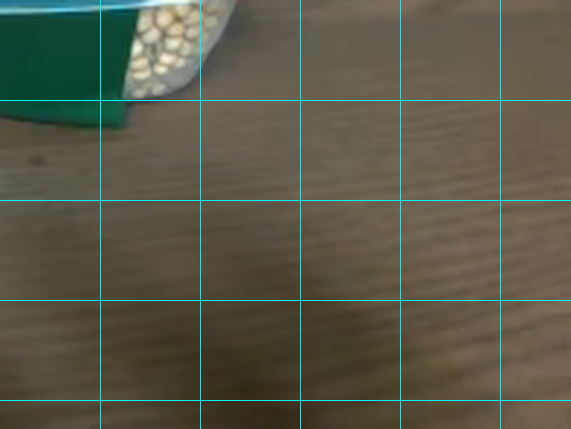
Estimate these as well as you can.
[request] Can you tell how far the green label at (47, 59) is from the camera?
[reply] 0.25 meters.
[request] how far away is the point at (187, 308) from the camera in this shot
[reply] 0.26 meters.
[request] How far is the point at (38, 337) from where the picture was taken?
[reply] 0.24 meters.
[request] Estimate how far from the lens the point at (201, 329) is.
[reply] 0.26 meters.
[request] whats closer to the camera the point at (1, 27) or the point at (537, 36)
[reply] The point at (1, 27).
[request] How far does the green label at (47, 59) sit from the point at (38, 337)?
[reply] 0.08 meters.
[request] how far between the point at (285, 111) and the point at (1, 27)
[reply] 0.11 meters.
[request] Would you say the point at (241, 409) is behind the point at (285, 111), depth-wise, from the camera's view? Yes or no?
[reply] No.
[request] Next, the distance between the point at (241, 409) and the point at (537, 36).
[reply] 0.19 meters.
